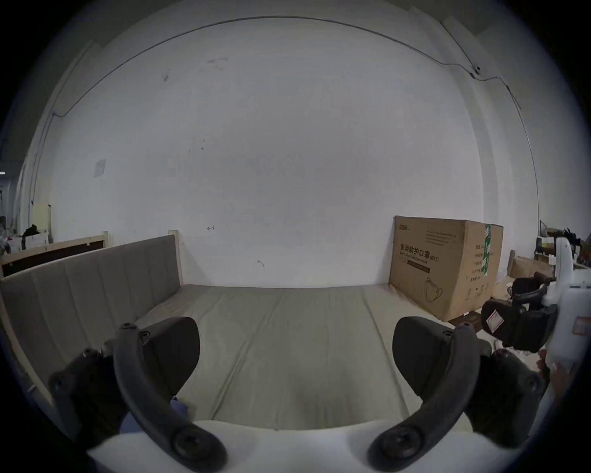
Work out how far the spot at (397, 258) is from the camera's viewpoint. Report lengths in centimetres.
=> Approximately 109.1 centimetres.
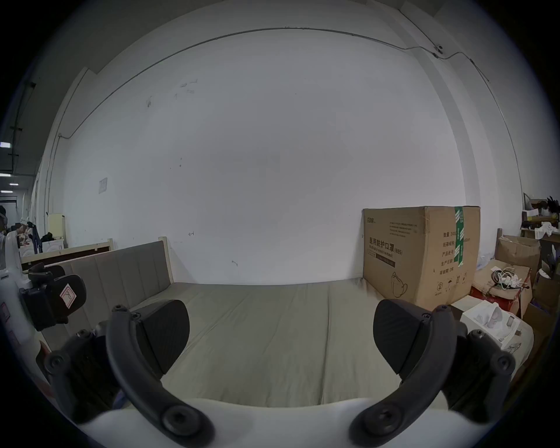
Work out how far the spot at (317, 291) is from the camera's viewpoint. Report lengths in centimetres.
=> Approximately 95.4 centimetres.
